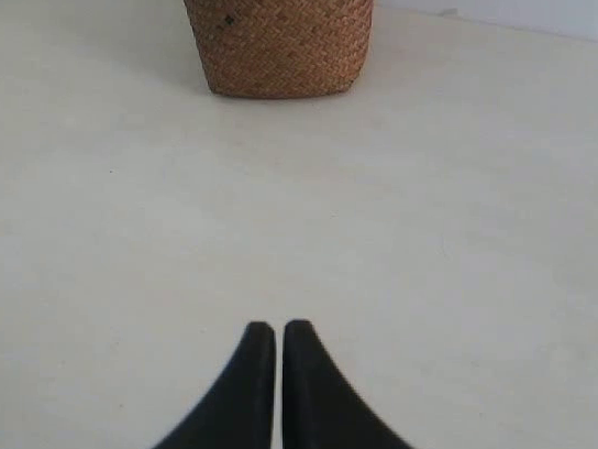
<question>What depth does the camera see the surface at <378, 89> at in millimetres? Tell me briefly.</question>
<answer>Roughly 601 mm from the viewpoint.</answer>
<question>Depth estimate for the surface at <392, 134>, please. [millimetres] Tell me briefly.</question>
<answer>Roughly 550 mm from the viewpoint.</answer>
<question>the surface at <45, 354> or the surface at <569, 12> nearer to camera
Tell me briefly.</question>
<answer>Looks like the surface at <45, 354>.</answer>
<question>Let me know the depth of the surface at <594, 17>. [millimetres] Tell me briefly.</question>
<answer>That's 607 mm.</answer>
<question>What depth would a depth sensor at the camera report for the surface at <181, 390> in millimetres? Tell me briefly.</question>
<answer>I'd estimate 388 mm.</answer>
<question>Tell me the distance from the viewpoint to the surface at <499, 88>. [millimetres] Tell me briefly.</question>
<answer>I'd say 585 mm.</answer>
